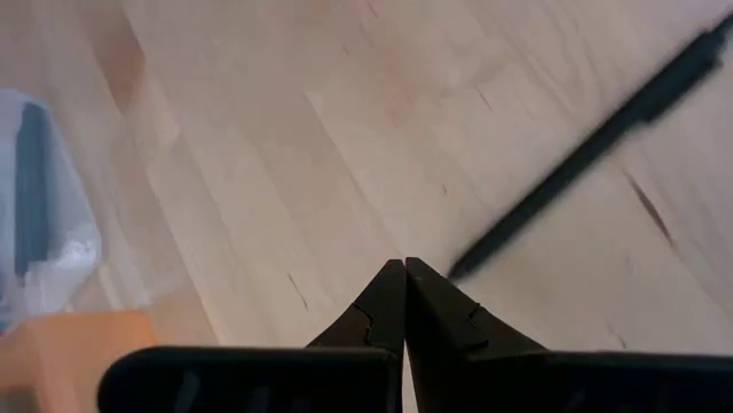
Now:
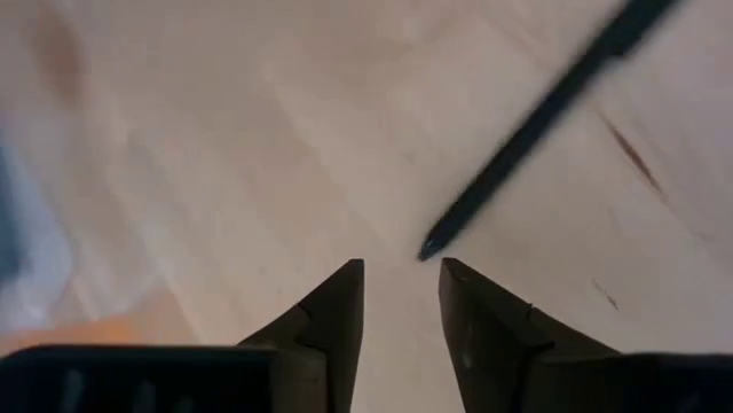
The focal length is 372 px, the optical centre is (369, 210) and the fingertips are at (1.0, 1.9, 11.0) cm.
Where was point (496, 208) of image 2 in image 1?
[520, 245]
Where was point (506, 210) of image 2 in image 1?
[530, 248]
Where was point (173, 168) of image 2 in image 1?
[214, 172]
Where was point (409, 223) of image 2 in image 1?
[433, 248]
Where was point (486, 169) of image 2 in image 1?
[514, 208]
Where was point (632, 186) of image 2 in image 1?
[650, 238]
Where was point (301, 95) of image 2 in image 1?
[344, 120]
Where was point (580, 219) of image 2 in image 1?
[598, 264]
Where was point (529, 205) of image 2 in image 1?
[552, 246]
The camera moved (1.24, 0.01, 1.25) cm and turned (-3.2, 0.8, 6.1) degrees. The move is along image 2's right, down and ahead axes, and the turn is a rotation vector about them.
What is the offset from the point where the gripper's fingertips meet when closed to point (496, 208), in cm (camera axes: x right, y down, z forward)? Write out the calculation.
In image 1: (520, 245)
Lens distortion: small
Without the rotation = (520, 245) rotated by (3.2, -0.8, -6.1) degrees = (515, 208)
Disparity in x = 515 - 496 = 19 px
Pixels from centre = 515 - 369 = 146 px
Depth = (focal length · move right - pixels from centre · move ahead) / disparity = (372 · 1.24 - 146 · 1.25) / 19 = (461.28 - 182.5) / 19 = 278.78 / 19 = 14.7 cm
Right of the camera = (x - centre x) · depth / focal length = (496 - 369) · 14.7 / 372 = 5.0 cm
Down from the camera = (y - centre y) · depth / focal length = (208 - 210) · 14.7 / 372 = -0.1 cm
From the fingertips = (right, down, depth) - fingertips = (5.0, -0.1, 14.7) - (1.0, 1.9, 11.0) = (4.0, -2.0, 3.7) cm
Between the fingers? no
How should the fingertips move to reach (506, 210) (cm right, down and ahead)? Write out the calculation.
In image 1: (530, 248)
Lens distortion: small
Without the rotation = (530, 248) rotated by (3.2, -0.8, -6.1) degrees = (525, 210)
Disparity in x = 525 - 506 = 19 px
Pixels from centre = 525 - 369 = 156 px
Depth = (focal length · move right - pixels from centre · move ahead) / disparity = (372 · 1.24 - 156 · 1.25) / 19 = (461.28 - 195) / 19 = 266.28 / 19 = 14.0 cm
Right of the camera = (x - centre x) · depth / focal length = (506 - 369) · 14.0 / 372 = 5.2 cm
Down from the camera = (y - centre y) · depth / focal length = (210 - 210) · 14.0 / 372 = 0.0 cm
From the fingertips = (right, down, depth) - fingertips = (5.2, 0.0, 14.0) - (1.0, 1.9, 11.0) = (4.2, -1.9, 3.0) cm
Between the fingers? no
